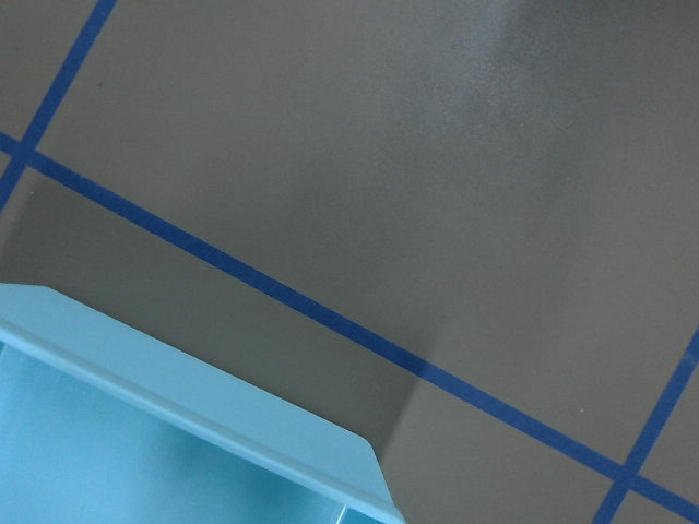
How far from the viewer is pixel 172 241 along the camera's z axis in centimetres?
29.6

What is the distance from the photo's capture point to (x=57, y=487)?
0.293m

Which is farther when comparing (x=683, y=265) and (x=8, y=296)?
(x=683, y=265)

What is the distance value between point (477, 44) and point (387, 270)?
0.143 m

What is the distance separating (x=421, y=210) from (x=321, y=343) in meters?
0.098

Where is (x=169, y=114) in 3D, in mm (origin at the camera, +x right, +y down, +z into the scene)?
(-106, -86, 298)

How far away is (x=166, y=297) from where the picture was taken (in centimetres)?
29.7

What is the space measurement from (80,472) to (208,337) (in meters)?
0.107

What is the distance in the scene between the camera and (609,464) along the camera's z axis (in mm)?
295

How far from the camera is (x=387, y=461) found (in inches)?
11.66

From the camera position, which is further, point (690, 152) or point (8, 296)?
point (690, 152)

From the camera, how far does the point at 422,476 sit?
29.6 cm

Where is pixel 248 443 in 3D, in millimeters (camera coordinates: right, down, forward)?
(-40, 73, 201)

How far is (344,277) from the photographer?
0.973 feet

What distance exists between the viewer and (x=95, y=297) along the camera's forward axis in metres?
0.298

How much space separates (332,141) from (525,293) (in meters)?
0.144

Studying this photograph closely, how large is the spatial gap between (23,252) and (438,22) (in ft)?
0.921

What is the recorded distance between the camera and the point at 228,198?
297mm

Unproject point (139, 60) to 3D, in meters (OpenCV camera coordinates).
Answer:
(-0.125, -0.118, 0.298)

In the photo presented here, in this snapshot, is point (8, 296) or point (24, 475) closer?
point (8, 296)

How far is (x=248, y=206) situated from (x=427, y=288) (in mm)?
116
